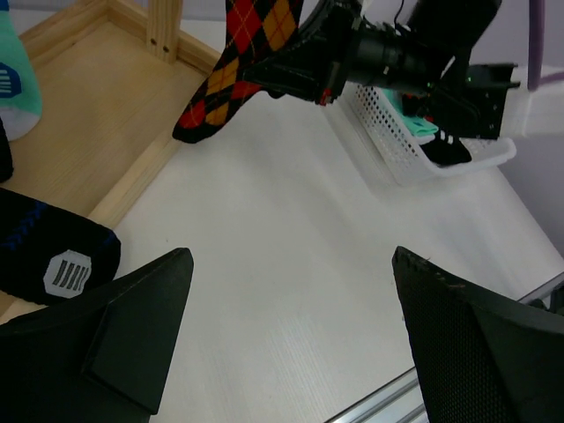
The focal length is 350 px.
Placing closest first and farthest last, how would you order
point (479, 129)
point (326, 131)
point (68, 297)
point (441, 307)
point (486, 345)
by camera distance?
point (486, 345) < point (441, 307) < point (68, 297) < point (479, 129) < point (326, 131)

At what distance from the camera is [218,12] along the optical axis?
69.4cm

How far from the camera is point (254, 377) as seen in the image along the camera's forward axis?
0.399 meters

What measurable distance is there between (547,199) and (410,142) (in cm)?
44.0

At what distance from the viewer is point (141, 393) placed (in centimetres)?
10.3

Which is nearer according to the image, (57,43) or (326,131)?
(57,43)

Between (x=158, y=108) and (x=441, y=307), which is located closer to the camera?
(x=441, y=307)

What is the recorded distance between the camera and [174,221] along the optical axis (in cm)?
45.5

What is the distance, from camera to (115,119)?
0.490 metres

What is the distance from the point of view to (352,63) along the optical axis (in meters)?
0.342

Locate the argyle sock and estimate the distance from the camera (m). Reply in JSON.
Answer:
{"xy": [239, 70], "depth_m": 0.369}

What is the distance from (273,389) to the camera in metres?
0.400

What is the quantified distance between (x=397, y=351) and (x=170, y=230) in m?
0.352

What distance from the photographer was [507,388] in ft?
0.223

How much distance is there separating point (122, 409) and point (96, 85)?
0.533 metres

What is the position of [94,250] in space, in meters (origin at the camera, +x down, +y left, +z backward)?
(0.039, 0.193, -0.344)

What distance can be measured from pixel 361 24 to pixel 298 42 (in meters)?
0.064

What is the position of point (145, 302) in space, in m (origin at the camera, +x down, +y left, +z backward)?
(0.028, 0.043, -0.106)
